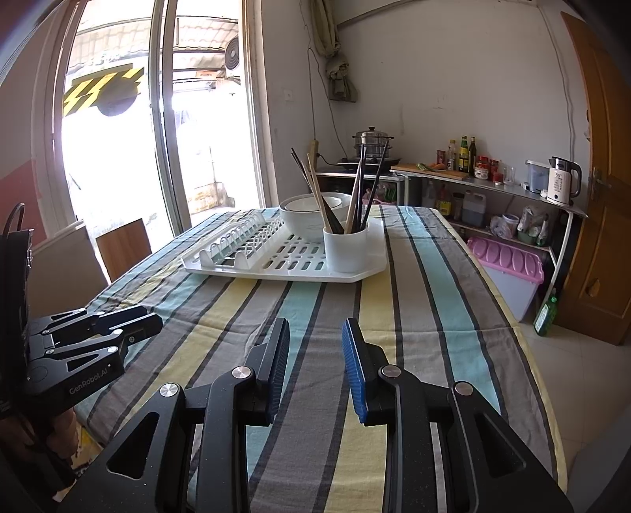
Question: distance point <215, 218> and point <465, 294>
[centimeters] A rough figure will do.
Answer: Straight line: 73 cm.

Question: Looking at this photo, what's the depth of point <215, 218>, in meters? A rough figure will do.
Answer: Its depth is about 0.75 m.

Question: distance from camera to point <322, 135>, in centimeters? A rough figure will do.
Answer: Depth: 167 cm.

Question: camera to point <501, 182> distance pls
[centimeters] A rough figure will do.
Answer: Close to 106 cm.

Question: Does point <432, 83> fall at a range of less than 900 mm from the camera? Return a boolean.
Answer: False

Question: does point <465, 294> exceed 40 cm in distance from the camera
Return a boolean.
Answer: False

